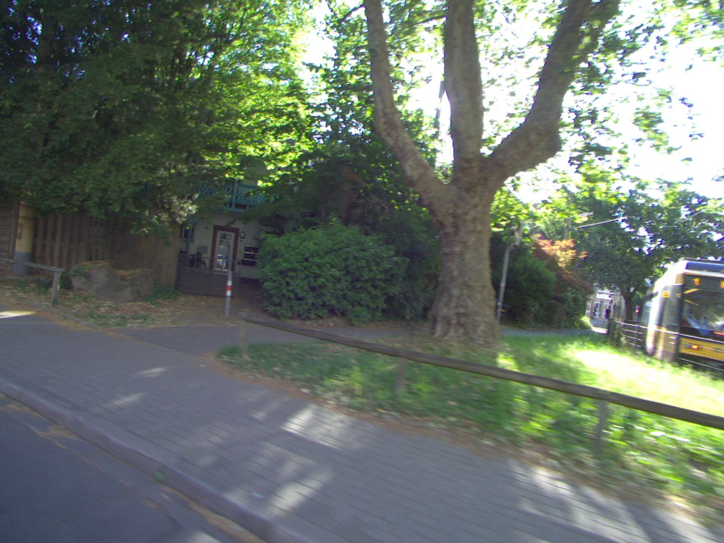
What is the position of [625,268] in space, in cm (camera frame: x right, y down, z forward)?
(1877, -19, 3246)

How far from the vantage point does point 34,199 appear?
29.2ft

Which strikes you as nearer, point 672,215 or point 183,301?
point 183,301

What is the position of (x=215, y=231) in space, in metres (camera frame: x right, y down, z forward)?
(-7.24, -1.92, 21.92)

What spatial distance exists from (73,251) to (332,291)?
684cm

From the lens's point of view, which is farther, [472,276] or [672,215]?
[672,215]

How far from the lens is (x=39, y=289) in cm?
925

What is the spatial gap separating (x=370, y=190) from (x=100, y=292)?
8.21m

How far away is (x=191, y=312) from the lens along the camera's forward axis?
30.7 ft

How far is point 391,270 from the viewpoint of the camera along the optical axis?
1211 cm

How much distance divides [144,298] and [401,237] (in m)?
7.73

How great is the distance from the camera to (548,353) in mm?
10480

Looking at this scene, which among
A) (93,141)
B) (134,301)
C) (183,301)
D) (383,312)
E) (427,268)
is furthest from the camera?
(427,268)

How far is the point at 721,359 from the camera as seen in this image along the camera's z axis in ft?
33.8

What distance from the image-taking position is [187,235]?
24.1m

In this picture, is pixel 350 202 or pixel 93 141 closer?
pixel 93 141

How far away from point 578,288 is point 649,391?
19.3 meters

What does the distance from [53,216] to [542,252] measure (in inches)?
870

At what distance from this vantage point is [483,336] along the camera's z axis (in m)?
9.33

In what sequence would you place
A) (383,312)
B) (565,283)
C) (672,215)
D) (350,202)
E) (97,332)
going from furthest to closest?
1. (672,215)
2. (565,283)
3. (350,202)
4. (383,312)
5. (97,332)

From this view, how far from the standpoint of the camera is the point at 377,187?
15.8 metres

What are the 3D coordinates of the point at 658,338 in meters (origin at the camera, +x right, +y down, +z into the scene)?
(8.70, 1.89, 13.35)

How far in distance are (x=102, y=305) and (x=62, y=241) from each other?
12.6 ft
